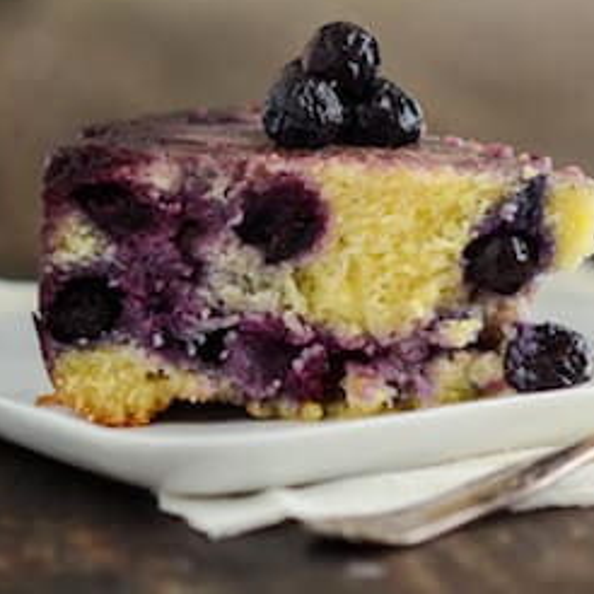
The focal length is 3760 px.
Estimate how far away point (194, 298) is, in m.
0.72
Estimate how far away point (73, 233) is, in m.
0.72
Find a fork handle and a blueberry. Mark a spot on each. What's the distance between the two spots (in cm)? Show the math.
Fork handle: pixel (563, 464), depth: about 68.3 cm
Blueberry: pixel (303, 109), depth: about 72.6 cm
Gap in the image plane: about 8.2 cm
Depth gap = 72.6 - 68.3 = 4.3 cm
Distance = sqrt(gap in the image plane^2 + depth gap^2) = sqrt(8.2^2 + 4.3^2) = 9.3 cm
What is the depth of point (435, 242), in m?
0.73
